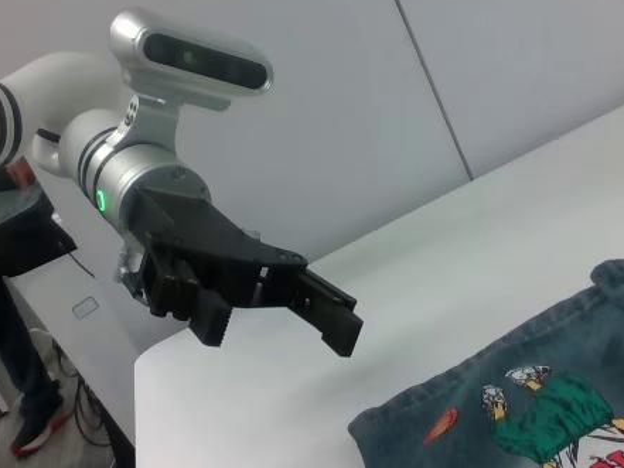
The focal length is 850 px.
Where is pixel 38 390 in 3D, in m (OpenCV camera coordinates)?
(-0.831, 0.477, 2.621)

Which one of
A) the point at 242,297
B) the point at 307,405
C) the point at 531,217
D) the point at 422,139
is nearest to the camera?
the point at 242,297

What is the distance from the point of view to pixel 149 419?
70.2 centimetres

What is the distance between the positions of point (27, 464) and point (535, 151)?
2034mm

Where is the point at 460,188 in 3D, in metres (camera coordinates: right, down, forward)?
(0.155, -0.047, 0.894)

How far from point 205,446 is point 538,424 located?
0.25 meters

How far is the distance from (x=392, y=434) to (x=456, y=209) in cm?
36.5

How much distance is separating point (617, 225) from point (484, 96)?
283 mm

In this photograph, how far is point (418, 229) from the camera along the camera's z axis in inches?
32.91

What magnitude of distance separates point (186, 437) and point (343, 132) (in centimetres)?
36.8

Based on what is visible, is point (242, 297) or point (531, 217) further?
point (531, 217)

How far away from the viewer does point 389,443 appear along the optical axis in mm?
512

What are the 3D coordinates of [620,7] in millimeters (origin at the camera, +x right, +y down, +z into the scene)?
(321, -237, 901)

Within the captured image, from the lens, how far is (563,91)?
913 mm

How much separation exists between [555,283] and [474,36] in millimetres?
355

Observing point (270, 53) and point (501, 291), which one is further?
point (270, 53)

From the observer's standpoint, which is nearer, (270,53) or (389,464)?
(389,464)

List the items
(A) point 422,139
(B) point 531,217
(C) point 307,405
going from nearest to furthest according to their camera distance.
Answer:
(C) point 307,405 < (B) point 531,217 < (A) point 422,139

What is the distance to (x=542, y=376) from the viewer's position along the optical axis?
1.664 ft

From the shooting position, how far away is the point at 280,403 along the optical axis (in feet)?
2.06

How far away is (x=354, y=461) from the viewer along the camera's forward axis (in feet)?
1.70

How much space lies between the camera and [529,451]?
1.481 feet

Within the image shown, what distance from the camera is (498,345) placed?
55.4 centimetres
